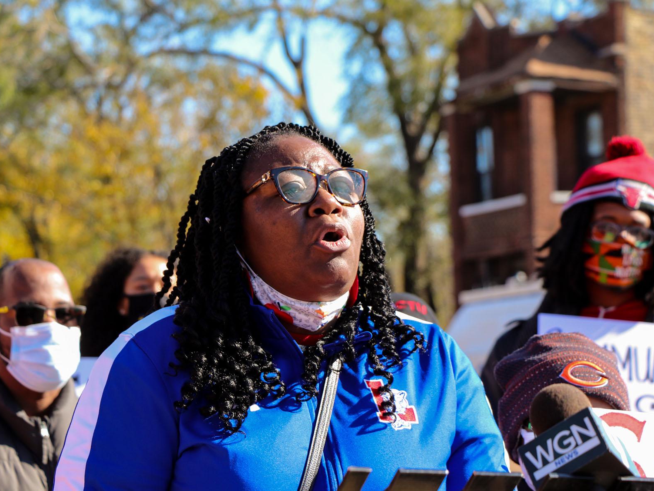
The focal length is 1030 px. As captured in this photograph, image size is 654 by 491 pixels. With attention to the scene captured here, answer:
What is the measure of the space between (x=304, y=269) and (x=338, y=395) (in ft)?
1.12

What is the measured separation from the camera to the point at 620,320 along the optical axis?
4.76m

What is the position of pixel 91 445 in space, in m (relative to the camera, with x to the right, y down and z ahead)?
(-0.57, 0.48, 2.48)

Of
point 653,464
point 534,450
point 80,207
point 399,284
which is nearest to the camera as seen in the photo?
point 534,450

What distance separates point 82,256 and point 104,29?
5.09 metres

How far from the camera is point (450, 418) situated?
8.98 ft

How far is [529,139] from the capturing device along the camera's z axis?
924 inches

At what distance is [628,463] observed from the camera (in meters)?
2.01

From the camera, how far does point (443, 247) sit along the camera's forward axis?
3865 centimetres

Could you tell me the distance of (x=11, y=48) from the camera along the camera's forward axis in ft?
67.6

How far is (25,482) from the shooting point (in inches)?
165

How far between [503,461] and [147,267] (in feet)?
12.6

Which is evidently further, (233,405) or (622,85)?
(622,85)

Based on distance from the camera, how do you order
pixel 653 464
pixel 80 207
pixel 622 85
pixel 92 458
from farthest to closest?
1. pixel 622 85
2. pixel 80 207
3. pixel 653 464
4. pixel 92 458

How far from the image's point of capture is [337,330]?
283 cm

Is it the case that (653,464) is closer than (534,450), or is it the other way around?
(534,450)

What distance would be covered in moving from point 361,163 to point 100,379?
26.3m

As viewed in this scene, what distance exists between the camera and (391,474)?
8.44 ft

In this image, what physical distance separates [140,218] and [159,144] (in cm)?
136

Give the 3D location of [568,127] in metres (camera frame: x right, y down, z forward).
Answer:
(5.68, -2.77, 24.42)

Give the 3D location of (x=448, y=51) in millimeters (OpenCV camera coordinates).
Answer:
(3237, -5163, 27563)

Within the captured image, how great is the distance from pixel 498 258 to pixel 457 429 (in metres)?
22.1
